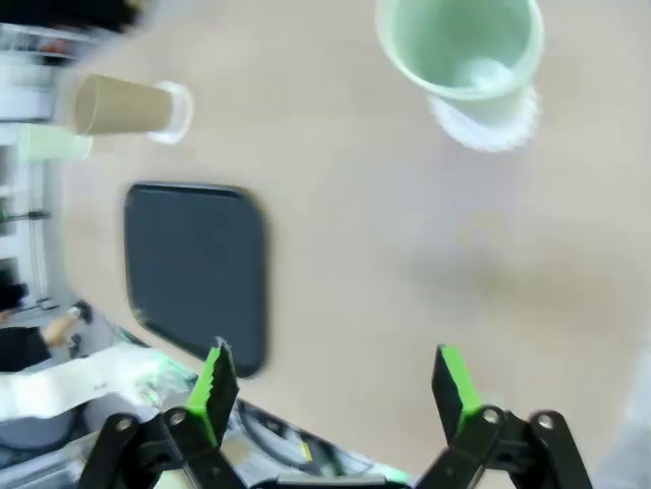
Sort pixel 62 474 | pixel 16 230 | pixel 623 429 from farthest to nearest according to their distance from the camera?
pixel 16 230 > pixel 62 474 > pixel 623 429

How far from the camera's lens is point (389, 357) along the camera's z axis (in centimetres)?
38.8

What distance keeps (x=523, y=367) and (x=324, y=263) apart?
0.780ft

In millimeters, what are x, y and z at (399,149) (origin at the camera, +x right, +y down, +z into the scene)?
(66, -102, 347)

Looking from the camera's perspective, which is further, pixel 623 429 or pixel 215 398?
pixel 623 429

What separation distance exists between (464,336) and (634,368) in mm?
182

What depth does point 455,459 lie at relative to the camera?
76 millimetres

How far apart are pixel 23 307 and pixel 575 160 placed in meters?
4.380

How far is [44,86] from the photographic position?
8.840 feet

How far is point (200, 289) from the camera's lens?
519 millimetres

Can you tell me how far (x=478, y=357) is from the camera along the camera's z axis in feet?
1.107

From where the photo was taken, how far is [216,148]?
1.527ft

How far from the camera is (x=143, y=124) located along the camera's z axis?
0.453m

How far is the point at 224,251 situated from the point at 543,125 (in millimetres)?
403

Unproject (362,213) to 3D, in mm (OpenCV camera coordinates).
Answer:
(32, -42, 378)

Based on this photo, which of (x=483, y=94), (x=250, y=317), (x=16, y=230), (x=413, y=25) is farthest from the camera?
(x=16, y=230)

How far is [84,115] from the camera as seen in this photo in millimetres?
364

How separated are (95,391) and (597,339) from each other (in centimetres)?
98.4

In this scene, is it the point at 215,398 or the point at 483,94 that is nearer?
the point at 215,398

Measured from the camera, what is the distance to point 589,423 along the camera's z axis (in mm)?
279

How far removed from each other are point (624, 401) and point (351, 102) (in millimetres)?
415

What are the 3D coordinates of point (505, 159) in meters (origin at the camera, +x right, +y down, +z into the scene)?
(0.156, -0.085, 0.299)

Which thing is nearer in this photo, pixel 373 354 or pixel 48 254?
pixel 373 354
